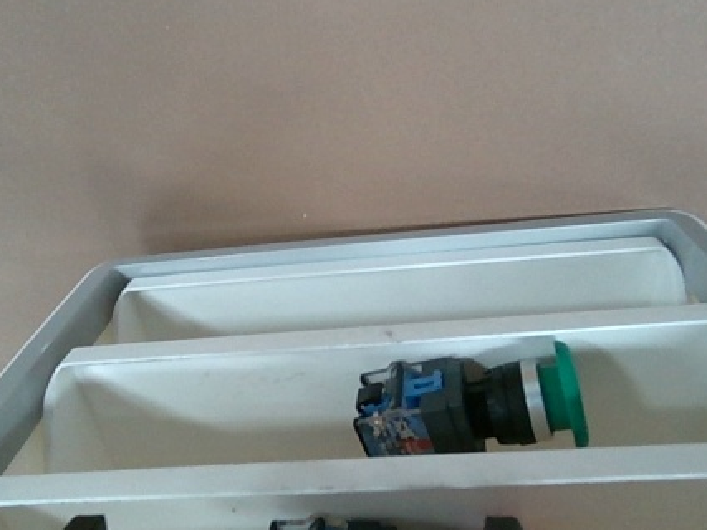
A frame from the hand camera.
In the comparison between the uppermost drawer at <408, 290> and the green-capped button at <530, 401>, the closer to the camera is the green-capped button.
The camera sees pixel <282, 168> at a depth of 30.3 cm.
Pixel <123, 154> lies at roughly 30.7 cm from the camera.
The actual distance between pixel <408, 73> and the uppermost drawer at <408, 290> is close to 9.4 cm.
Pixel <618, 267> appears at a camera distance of 28.0 cm.
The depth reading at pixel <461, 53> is 27.3 cm.
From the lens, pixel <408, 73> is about 27.8 cm away.
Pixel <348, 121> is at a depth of 29.0 cm.
